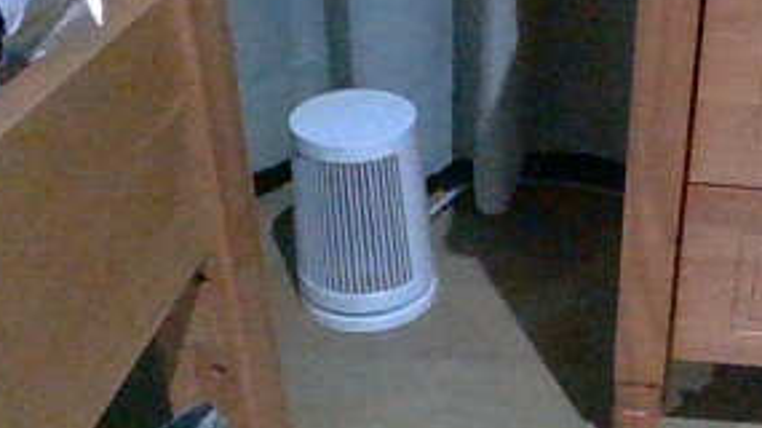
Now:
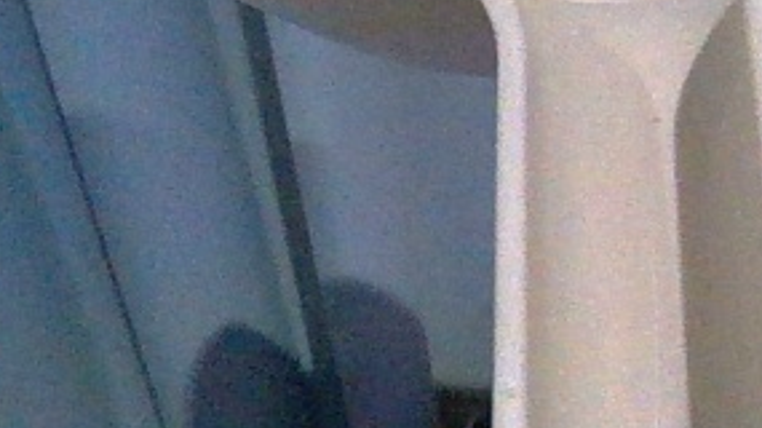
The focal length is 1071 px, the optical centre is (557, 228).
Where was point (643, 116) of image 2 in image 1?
out of view
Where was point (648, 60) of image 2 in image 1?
out of view
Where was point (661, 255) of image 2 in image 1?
out of view
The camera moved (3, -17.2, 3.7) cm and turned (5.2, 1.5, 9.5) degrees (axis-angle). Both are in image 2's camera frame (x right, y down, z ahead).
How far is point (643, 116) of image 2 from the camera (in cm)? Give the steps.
Same point in image 1: out of view, so can't triangulate
Depth by eye ≈ 11.6 cm
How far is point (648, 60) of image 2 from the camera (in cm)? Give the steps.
Same point in image 1: out of view, so can't triangulate
Depth by eye ≈ 11.9 cm
